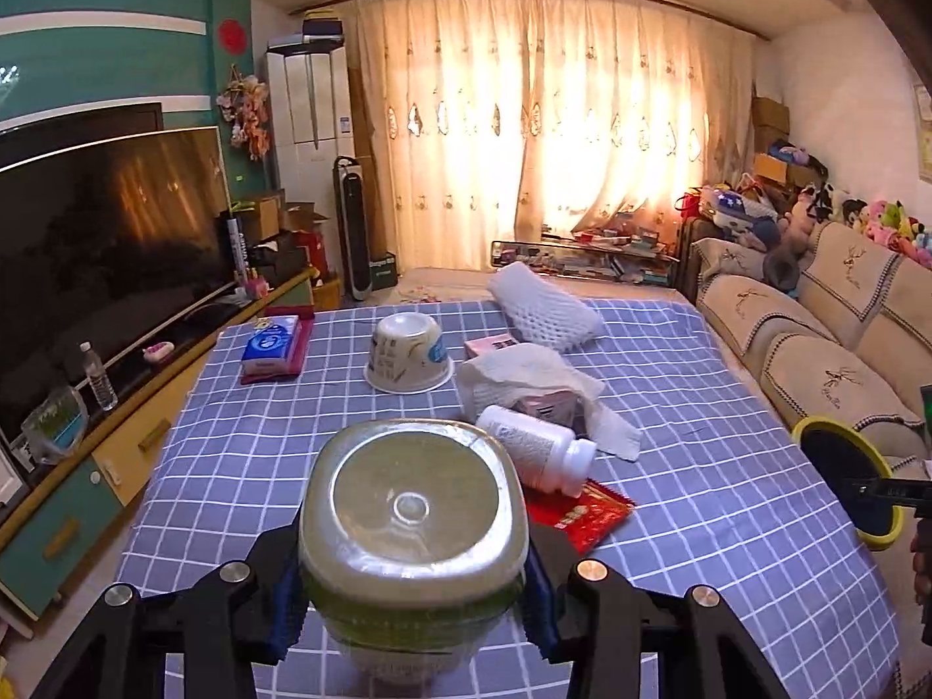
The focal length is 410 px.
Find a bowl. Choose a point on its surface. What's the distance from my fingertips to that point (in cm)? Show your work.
Where the fingertips would meet: pixel (406, 501), depth ≈ 13.1 cm
Bowl: pixel (408, 352), depth ≈ 37.5 cm
Forward = object depth − fingertip depth = 37.5 − 13.1 = 24.4 cm
Right of the fingertips ≈ 0.2 cm
Down from the fingertips ≈ -7.5 cm
Total distance = √(forward² + right² + down²) = √(24.4² + 0.2² + (-7.5)²) = 25.5 cm
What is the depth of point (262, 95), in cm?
180.5
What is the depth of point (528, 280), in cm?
47.8
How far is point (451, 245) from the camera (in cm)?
277.9
